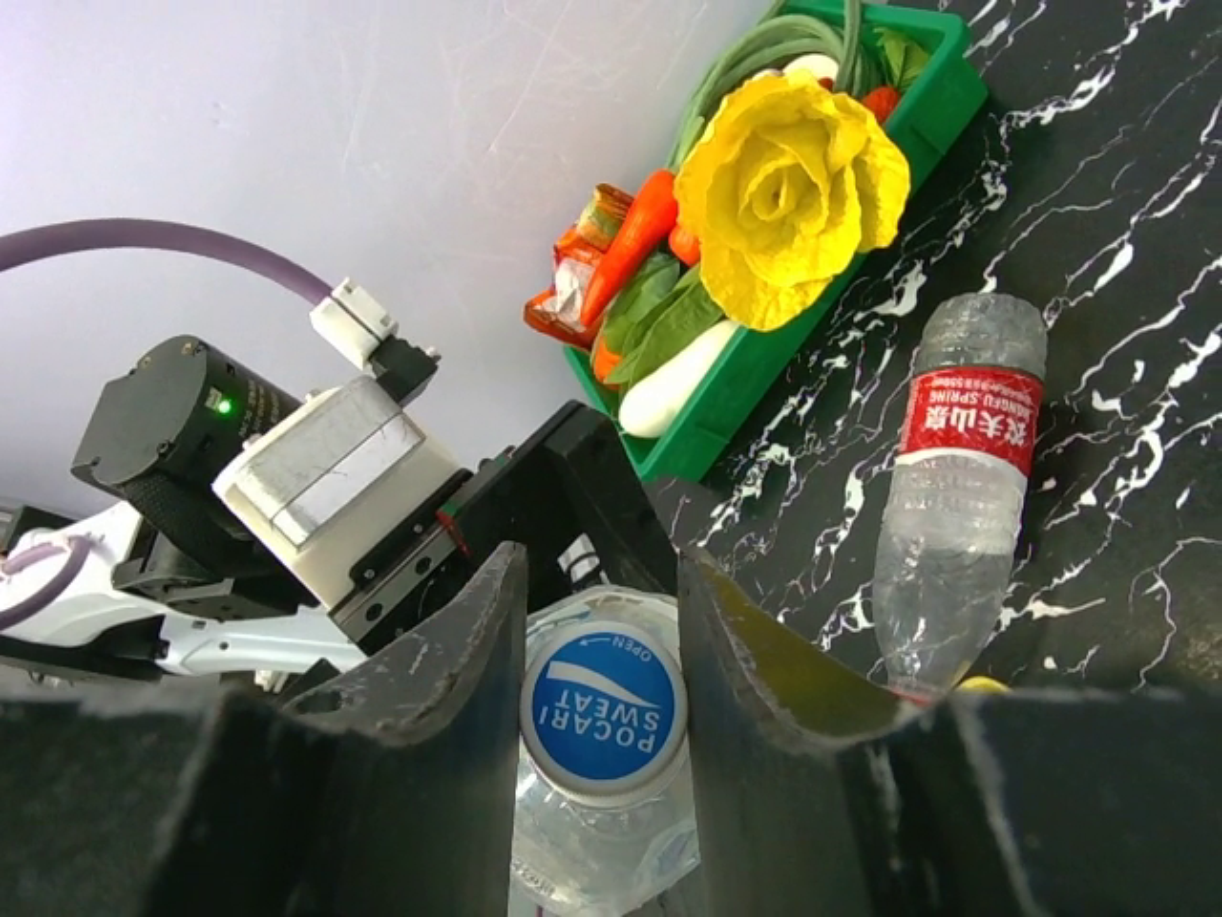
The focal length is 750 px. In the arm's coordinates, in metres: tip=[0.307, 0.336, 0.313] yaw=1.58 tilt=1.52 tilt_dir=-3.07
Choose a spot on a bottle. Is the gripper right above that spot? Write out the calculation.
Bottle: at (951, 511)
Going straight down, the gripper lands at: (1191, 777)
Error right in the picture ≈ -0.038 m
Error up in the picture ≈ 0.125 m
Picture right, in the arm's axes = (cos(yaw), sin(yaw)) = (cos(1.58), sin(1.58)) = (-0.009, 1.000)
Picture up, in the arm's axes = (-sin(yaw), cos(yaw)) = (-1.000, -0.009)
Move = error right × picture right + error up × picture up = -0.038 × (-0.009, 1.000) + 0.125 × (-1.000, -0.009) = (-0.125, -0.039) m
Goal = tip + move = (0.307, 0.336) + (-0.125, -0.039) = (0.182, 0.297) m
Length of the move = √((-0.125)² + (-0.039)²) = 0.131 m
Lined up (within 0.02 m)? 0.131 ≥ 0.02, so no
